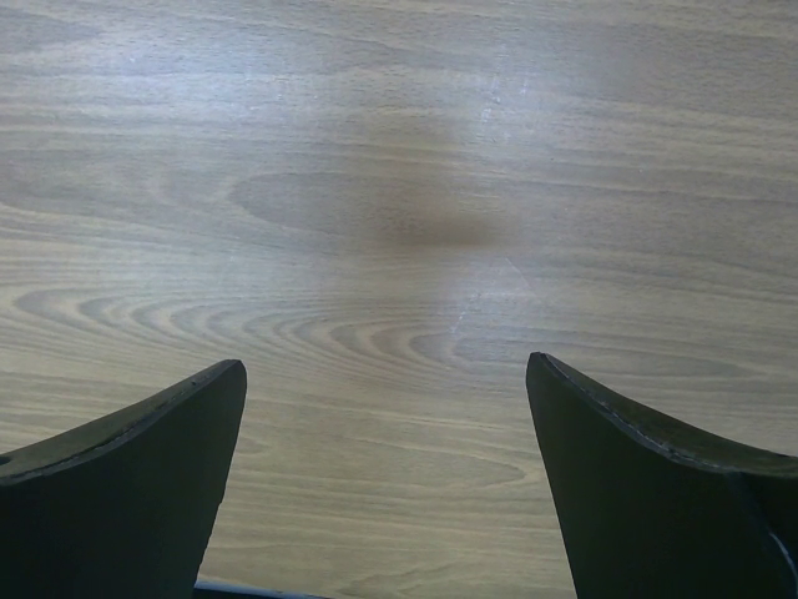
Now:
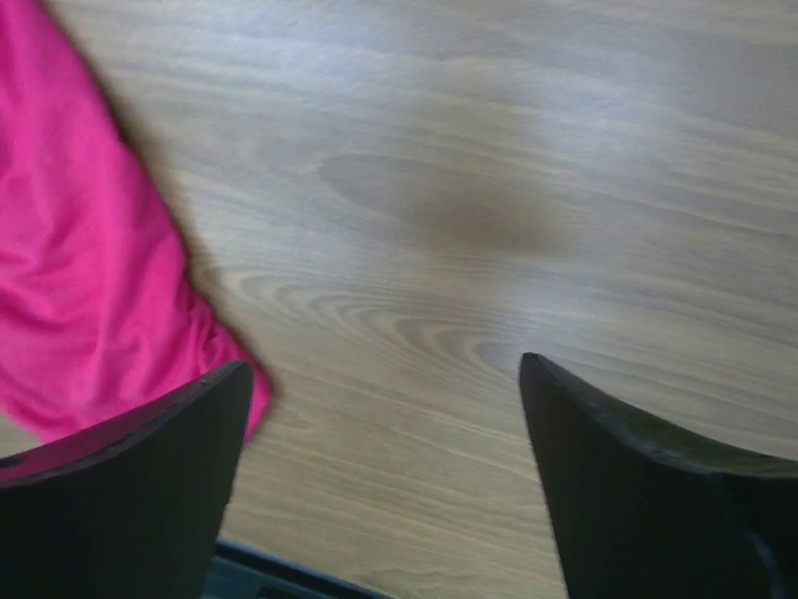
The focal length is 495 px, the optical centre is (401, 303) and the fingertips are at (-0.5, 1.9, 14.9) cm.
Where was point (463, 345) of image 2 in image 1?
[399, 342]
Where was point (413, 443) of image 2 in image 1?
[368, 446]
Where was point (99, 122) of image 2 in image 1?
out of view
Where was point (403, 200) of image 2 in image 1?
[317, 212]
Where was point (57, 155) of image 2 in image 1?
out of view
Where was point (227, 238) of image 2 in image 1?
[150, 276]
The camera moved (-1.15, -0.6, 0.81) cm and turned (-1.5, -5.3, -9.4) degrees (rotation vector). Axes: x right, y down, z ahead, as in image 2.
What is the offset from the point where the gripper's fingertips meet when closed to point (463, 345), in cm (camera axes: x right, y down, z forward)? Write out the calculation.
In image 1: (399, 342)
Lens distortion: small
With the camera's turn undone = (399, 342) rotated by (1.5, 5.3, 9.4) degrees = (439, 332)
Parallax in x = 439 - 463 = -24 px
Pixels from centre = 439 - 401 = 38 px
Depth = (focal length * move right - pixels from centre * move ahead) / parallax = (495 * (-1.15) - 38 * 0.81) / (-24) = (-569.25 - 30.78) / (-24) = -600.03 / (-24) = 25.0 cm
Right of the camera = (x - centre x) * depth / focal length = (463 - 401) * 25.0 / 495 = 3.1 cm
Down from the camera = (y - centre y) * depth / focal length = (345 - 303) * 25.0 / 495 = 2.1 cm
Offset = (right, down, depth) - fingertips = (3.1, 2.1, 25.0) - (-0.5, 1.9, 14.9) = (3.6, 0.2, 10.1) cm
Between the fingers? no
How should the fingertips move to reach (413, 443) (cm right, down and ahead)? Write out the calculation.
In image 1: (368, 446)
Lens distortion: small
With the camera's turn undone = (368, 446) rotated by (1.5, 5.3, 9.4) degrees = (392, 428)
Parallax in x = 392 - 413 = -21 px
Pixels from centre = 392 - 401 = -9 px
Depth = (focal length * move right - pixels from centre * move ahead) / parallax = (495 * (-1.15) - (-9) * 0.81) / (-21) = (-569.25 - (-7.29)) / (-21) = -561.96 / (-21) = 26.8 cm
Right of the camera = (x - centre x) * depth / focal length = (413 - 401) * 26.8 / 495 = 0.6 cm
Down from the camera = (y - centre y) * depth / focal length = (443 - 303) * 26.8 / 495 = 7.6 cm
Offset = (right, down, depth) - fingertips = (0.6, 7.6, 26.8) - (-0.5, 1.9, 14.9) = (1.1, 5.7, 11.9) cm
Between the fingers? no
